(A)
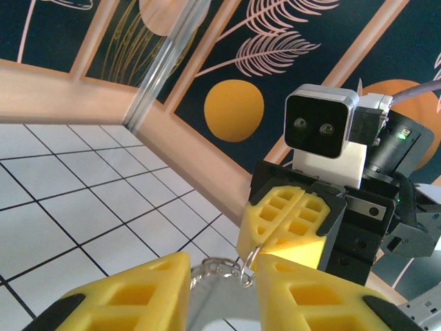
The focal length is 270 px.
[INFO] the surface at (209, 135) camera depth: 82 centimetres
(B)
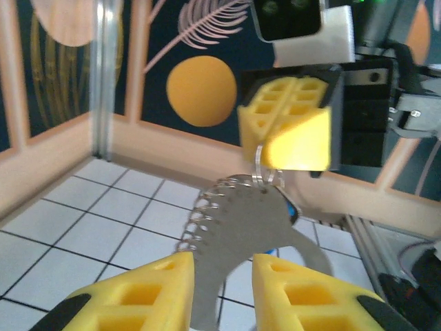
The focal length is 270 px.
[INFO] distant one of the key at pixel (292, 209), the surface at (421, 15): the surface at (421, 15)
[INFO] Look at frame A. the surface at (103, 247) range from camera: 42 centimetres
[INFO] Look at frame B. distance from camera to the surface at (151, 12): 62 centimetres
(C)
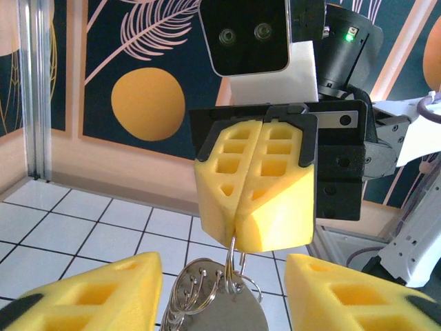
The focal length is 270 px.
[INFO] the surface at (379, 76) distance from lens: 63 centimetres
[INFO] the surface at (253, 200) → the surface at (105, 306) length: 6 centimetres
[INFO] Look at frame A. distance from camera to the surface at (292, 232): 16 centimetres
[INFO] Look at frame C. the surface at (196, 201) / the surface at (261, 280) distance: 30 centimetres
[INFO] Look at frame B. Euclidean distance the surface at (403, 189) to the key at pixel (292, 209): 74 centimetres
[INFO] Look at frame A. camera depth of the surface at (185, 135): 84 centimetres
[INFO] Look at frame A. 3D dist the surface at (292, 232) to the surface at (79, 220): 38 centimetres
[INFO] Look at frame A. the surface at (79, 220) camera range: 43 centimetres
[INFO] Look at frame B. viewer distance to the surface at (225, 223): 14 centimetres
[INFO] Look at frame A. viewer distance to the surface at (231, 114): 79 centimetres
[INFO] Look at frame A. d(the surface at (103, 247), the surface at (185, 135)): 49 centimetres
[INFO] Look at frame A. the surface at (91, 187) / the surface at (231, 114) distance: 43 centimetres
